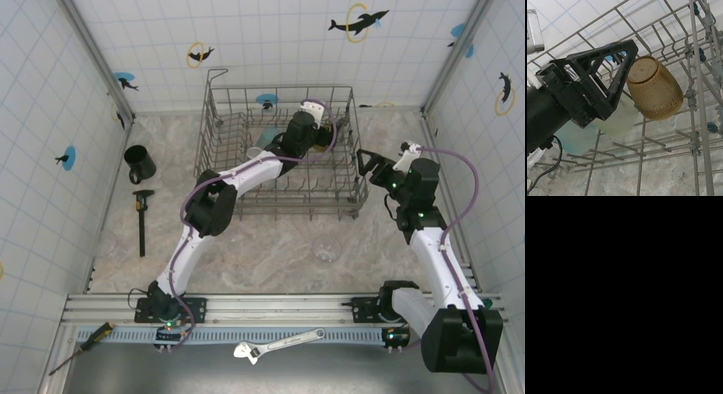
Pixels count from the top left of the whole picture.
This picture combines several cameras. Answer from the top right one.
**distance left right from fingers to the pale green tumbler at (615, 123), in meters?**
Left 0.023 m.

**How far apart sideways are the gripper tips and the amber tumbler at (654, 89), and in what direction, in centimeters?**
Right 3.3 cm.

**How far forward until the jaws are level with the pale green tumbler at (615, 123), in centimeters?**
24.2 cm.

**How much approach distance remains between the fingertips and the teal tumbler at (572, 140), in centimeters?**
25.3 cm.

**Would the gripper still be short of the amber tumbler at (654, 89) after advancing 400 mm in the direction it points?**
No.

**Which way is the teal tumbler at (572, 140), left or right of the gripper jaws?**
Left.

